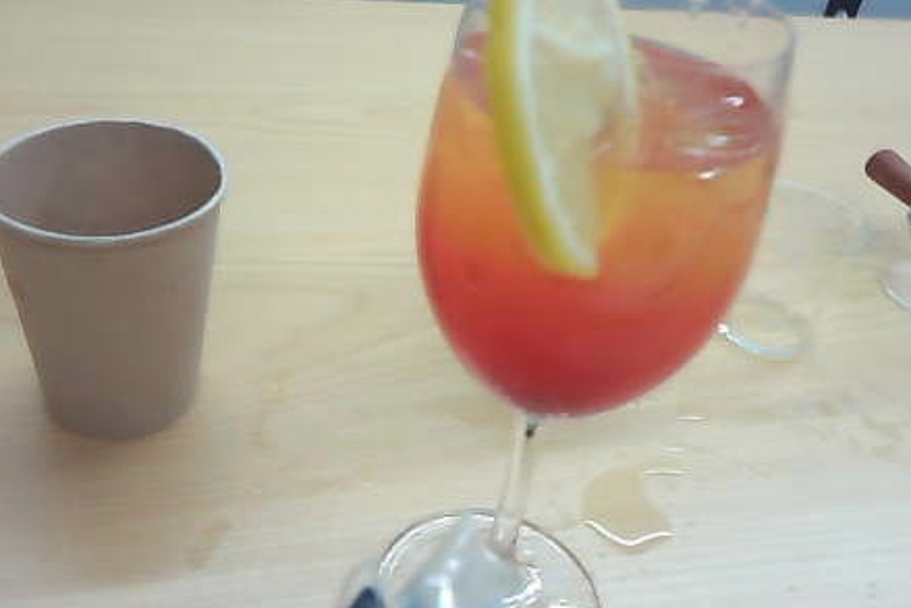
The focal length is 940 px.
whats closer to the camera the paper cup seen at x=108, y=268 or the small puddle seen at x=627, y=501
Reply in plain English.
The paper cup is nearer.

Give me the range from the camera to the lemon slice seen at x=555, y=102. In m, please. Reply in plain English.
Depth: 0.162 meters.

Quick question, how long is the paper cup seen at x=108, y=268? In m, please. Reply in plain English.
I make the paper cup seen at x=108, y=268 about 0.109 meters.

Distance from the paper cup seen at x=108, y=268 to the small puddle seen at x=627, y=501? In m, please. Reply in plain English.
Around 0.196 meters.

